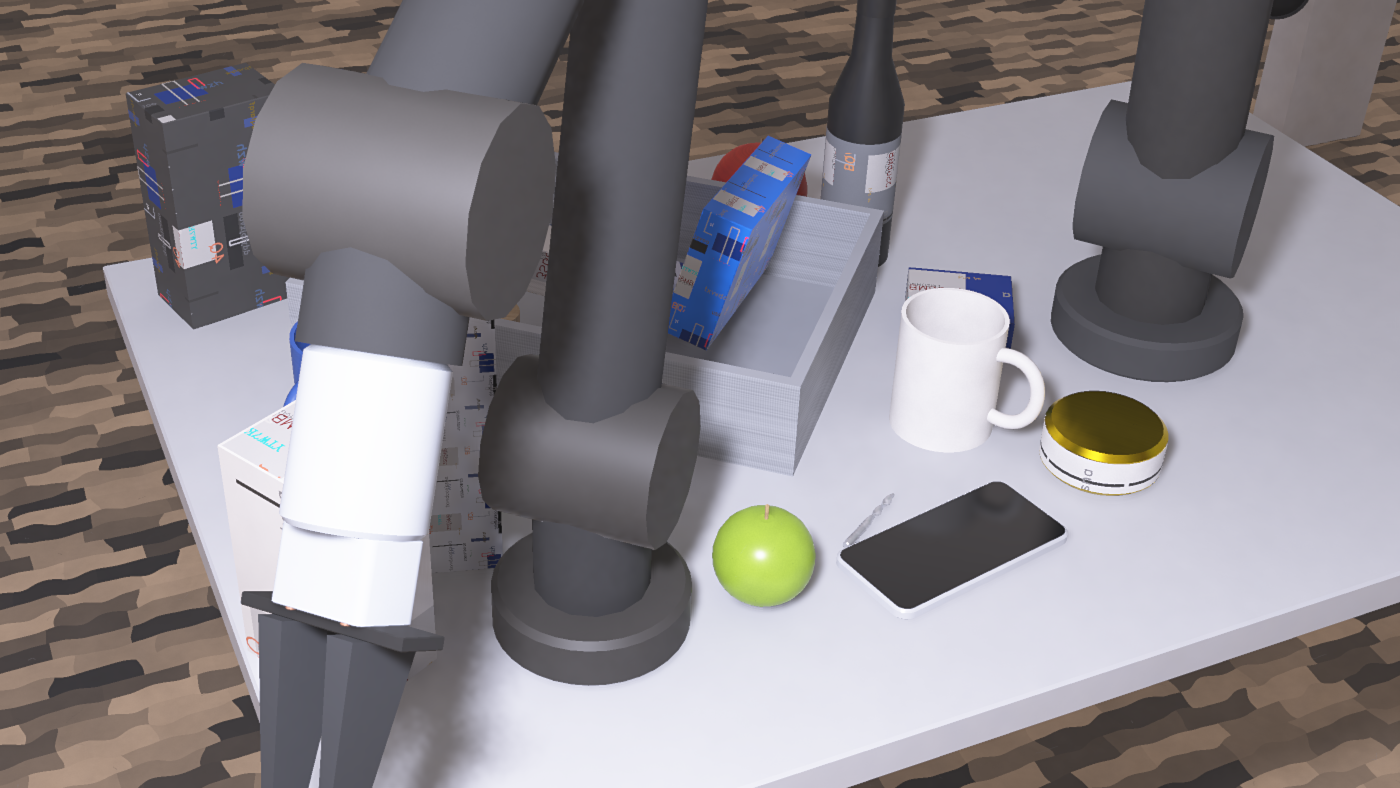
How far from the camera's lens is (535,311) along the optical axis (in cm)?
137.1

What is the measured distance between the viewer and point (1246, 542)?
3.845 ft

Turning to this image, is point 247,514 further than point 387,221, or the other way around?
point 247,514

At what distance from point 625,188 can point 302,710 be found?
323mm

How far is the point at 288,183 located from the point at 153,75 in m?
2.658

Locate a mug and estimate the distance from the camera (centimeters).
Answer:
[954, 374], 120.5 centimeters

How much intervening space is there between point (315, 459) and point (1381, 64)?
3.166 meters

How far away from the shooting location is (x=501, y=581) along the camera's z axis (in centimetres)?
105.9

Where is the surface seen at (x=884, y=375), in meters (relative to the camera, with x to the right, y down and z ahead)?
(0.138, -0.014, 1.321)

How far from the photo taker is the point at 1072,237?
1.506 meters

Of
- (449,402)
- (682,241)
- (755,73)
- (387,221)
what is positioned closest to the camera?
(387,221)

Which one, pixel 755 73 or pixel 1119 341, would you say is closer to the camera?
pixel 1119 341

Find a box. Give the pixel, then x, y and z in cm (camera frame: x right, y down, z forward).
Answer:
(201, 192), at (-36.4, -14.7, 128.5)

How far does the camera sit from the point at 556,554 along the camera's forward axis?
1017 mm

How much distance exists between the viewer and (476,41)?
735 millimetres

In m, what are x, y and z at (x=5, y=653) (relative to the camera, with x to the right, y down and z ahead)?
(-0.770, 0.288, 1.952)

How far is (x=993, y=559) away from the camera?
113.5 centimetres

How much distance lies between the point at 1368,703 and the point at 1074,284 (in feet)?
2.830

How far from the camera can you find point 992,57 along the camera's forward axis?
11.134 feet
